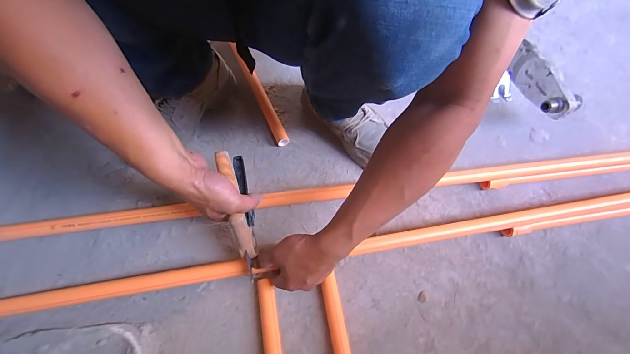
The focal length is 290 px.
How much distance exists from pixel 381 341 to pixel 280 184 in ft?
1.062

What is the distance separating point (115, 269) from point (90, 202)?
0.457ft

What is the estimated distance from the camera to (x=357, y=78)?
0.808 feet

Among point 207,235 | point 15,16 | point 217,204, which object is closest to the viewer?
point 15,16

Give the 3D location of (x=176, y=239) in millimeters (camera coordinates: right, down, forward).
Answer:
(-246, 112, 523)

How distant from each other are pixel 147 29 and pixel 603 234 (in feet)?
2.943

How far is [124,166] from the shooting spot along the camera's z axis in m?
0.580

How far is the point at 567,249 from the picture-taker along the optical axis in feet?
1.847

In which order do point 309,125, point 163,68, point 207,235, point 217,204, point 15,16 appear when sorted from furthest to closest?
1. point 309,125
2. point 207,235
3. point 163,68
4. point 217,204
5. point 15,16

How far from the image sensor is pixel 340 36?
214 millimetres

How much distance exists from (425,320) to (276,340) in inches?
9.64

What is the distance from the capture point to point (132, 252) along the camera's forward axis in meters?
0.507

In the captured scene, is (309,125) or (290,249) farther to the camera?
(309,125)

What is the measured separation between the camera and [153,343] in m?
0.443

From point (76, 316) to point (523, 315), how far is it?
731mm

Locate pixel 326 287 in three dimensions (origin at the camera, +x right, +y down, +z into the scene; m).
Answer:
(0.018, 0.180, 0.479)

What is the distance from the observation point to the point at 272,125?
634 mm

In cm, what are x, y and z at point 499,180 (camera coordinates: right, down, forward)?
(37.2, 0.7, 59.3)

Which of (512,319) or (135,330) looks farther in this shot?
(512,319)

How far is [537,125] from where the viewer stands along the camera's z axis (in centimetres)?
70.6

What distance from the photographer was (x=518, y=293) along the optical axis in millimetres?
514

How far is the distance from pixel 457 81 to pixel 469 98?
0.022 metres

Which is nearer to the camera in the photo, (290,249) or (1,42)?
(1,42)
